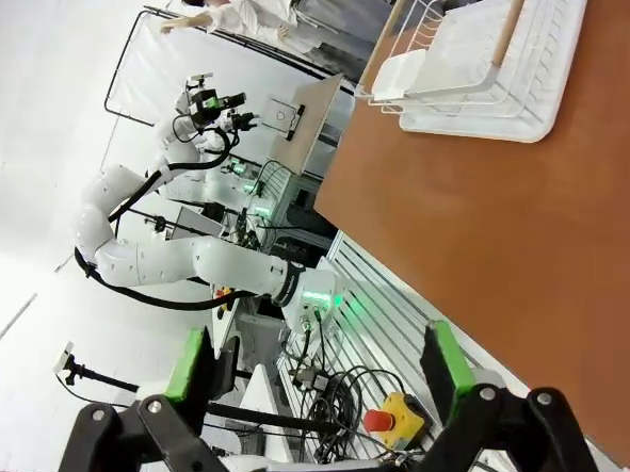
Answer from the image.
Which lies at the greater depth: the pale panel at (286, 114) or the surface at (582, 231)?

The pale panel at (286, 114).

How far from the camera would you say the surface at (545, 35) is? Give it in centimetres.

Approximately 48.1 cm.

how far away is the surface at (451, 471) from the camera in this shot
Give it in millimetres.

Approximately 70 mm.

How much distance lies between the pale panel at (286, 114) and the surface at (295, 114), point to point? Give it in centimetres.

Approximately 8.6 cm.

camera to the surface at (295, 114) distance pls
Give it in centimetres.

Approximately 243.5 cm.

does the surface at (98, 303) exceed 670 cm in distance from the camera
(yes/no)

No.

